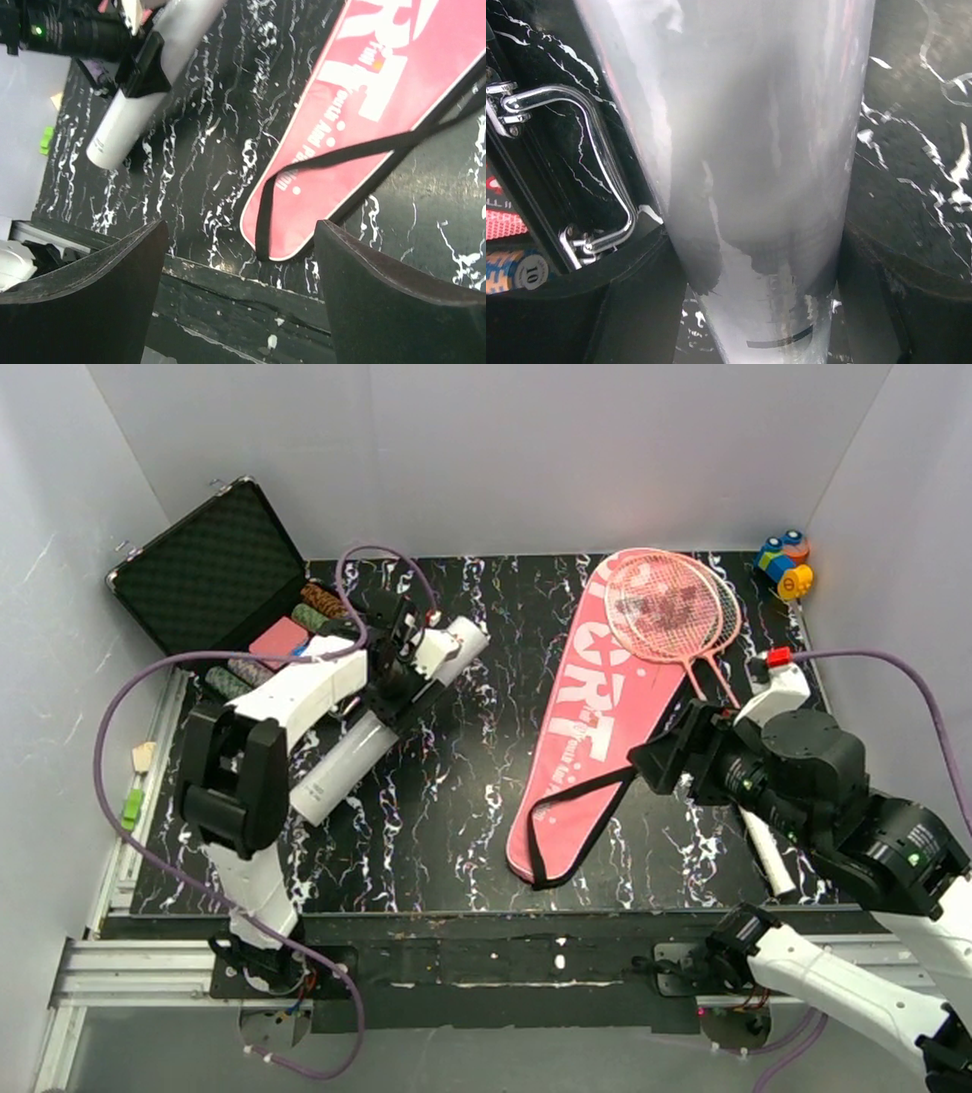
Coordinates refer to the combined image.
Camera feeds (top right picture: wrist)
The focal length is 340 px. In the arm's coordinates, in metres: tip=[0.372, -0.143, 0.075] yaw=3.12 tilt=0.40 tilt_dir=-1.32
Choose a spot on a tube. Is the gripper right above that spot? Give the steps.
Tube: at (755, 147)
Where the gripper would land: (762, 221)
Gap right in the image ≈ 0.007 m (measured parallel to the ground, though from here the point appears left of the landing spot)
Gap up in the image ≈ 0.061 m
Image right, in the arm's axes = (cos(yaw), sin(yaw)) = (cos(3.12), sin(3.12)) = (-1.000, 0.022)
Image up, in the arm's axes = (-sin(yaw), cos(yaw)) = (-0.022, -1.000)
Move = gap right × image right + gap up × image up = 0.007 × (-1.000, 0.022) + 0.061 × (-0.022, -1.000) = (-0.008, -0.061) m
New position = tip + move = (0.372, -0.143) + (-0.008, -0.061) = (0.364, -0.204) m
Distance to move = √((-0.008)² + (-0.061)²) = 0.062 m
Lined up (within 0.02 m)? 0.062 ≥ 0.02, so no
